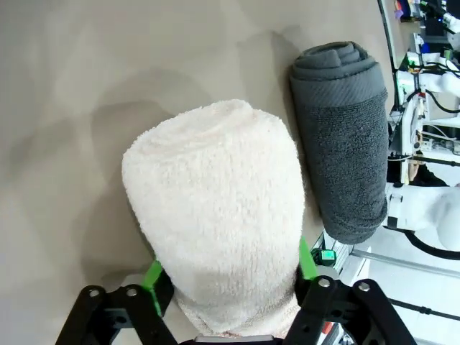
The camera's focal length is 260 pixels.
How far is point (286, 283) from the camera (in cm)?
11.2
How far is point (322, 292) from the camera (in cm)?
9.1
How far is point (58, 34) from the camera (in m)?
0.087
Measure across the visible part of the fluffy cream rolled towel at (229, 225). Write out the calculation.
Actual span ≈ 6.9 cm
Opposite edges: (154, 249), (305, 201)
Span in pixels = √((305 − 154)² + (249 − 201)²) = 158 px
